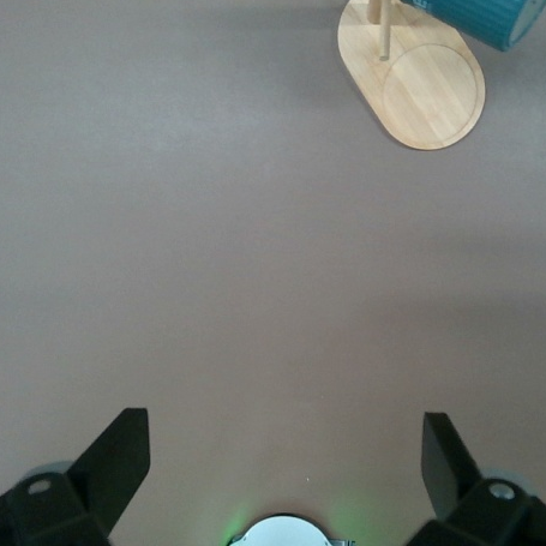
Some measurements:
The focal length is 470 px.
side-to-side offset of the cup near (x=473, y=0) from fingertips
Give it in inches. 4.8 to the right
For the cup near (x=473, y=0), give the up-or-down offset from the gripper's boresight in the wrist image. Give it in inches. 9.2 up
